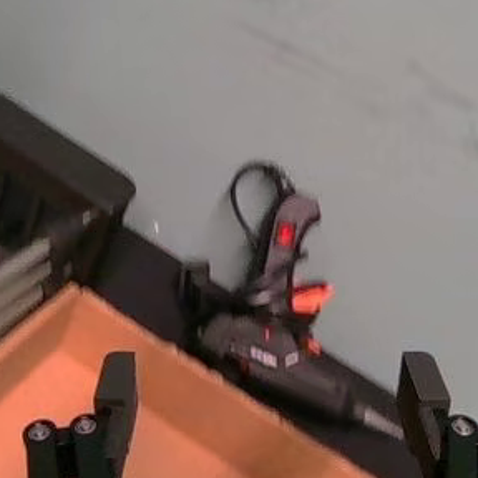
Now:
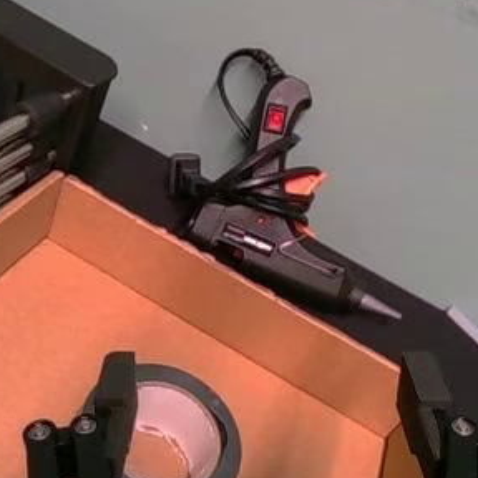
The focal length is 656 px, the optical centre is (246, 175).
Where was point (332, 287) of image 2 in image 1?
[336, 403]
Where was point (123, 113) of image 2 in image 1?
[137, 215]
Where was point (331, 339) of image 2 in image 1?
[334, 465]
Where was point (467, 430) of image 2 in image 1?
on the gripper
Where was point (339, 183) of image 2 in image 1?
[345, 296]
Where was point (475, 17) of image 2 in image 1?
out of view
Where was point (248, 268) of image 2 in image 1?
[253, 382]
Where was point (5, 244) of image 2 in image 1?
[20, 361]
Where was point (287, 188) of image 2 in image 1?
[294, 302]
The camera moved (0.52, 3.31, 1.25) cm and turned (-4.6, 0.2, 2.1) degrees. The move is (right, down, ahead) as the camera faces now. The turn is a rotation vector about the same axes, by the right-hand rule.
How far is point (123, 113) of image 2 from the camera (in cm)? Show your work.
Match in image 1: (137, 215)
Lens distortion: small
Without the rotation = (137, 215) rotated by (4.6, -0.2, -2.1) degrees = (135, 166)
Disparity in y = 166 - 113 = 53 px
Pixels from centre = 166 - 175 = -9 px
Depth = (focal length × move down - pixels from centre × move ahead) / disparity = (656 × 3.31 - (-9) × 1.25) / 53 = (2171.36 - (-11.25)) / 53 = 2182.61 / 53 = 41.2 cm
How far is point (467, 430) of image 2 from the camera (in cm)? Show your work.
Match in image 1: it moves with the camera, so can't triangulate
Depth by eye ≈ 15.3 cm
